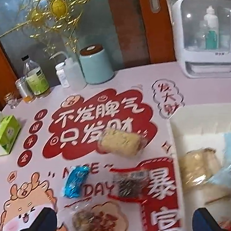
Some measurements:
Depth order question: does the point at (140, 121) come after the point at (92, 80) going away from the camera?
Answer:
no
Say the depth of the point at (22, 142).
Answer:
568 mm
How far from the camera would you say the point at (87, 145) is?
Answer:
482 mm
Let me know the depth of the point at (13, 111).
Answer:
763 mm
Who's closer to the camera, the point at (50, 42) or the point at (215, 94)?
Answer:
the point at (215, 94)
